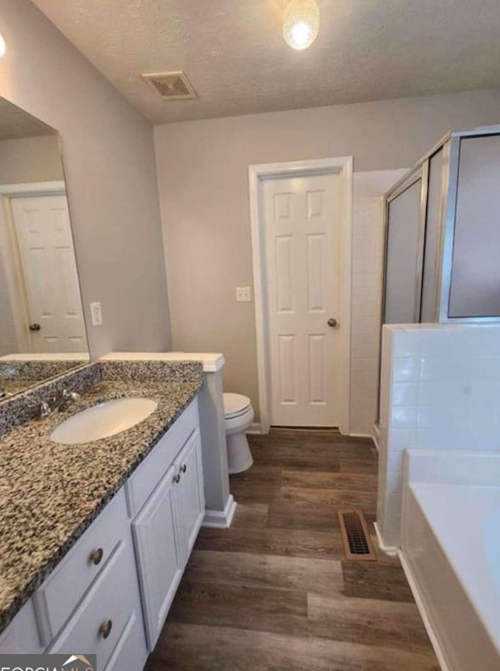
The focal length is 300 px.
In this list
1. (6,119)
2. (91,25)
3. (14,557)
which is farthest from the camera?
(91,25)

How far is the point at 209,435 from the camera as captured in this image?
1540 millimetres

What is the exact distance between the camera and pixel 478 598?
2.80 feet

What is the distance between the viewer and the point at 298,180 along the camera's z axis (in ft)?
7.09

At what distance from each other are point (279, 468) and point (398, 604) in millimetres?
961

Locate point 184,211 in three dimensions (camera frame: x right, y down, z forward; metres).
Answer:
(-0.51, -0.97, 2.28)

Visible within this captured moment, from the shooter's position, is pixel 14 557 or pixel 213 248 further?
pixel 213 248

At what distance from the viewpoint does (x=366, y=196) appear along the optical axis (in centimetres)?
206

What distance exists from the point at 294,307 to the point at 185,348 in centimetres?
98

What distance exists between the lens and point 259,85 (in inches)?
68.0

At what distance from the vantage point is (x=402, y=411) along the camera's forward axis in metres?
1.27

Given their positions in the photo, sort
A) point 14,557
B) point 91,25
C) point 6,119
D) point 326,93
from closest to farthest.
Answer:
point 14,557 < point 6,119 < point 91,25 < point 326,93

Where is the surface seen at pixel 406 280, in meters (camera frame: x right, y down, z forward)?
(0.96, -0.34, 1.76)

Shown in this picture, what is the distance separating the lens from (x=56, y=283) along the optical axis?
133cm

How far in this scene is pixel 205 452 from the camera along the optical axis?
5.16 ft

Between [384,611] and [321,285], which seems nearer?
[384,611]

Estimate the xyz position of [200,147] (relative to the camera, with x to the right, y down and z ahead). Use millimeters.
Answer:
(-365, -1401, 2160)

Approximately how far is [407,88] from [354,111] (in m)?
0.32

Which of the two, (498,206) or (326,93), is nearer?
(498,206)

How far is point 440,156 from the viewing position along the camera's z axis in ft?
4.17

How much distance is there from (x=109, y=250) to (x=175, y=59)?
1.05 meters

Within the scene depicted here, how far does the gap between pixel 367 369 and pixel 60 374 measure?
1.99 meters

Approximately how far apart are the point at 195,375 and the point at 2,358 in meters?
0.73
